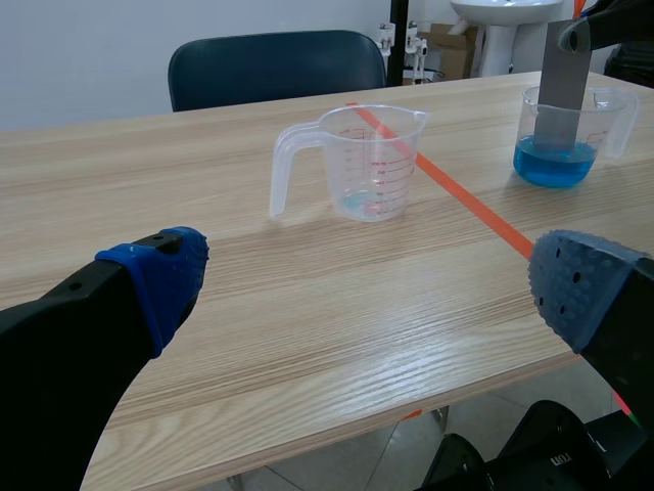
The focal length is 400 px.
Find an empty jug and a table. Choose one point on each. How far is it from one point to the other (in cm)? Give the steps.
Empty jug: pixel (368, 165), depth ≈ 33.2 cm
Table: pixel (257, 339), depth ≈ 26.5 cm
Gap in the image plane ≈ 15.2 cm
Depth gap = 33.2 − 26.5 = 6.7 cm
Straight-line distance = √(gap in the image plane² + depth gap²) = √(15.2² + 6.7²) = 16.6 cm
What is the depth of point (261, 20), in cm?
188.8
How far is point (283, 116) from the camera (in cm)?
62.2
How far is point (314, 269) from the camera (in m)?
0.323
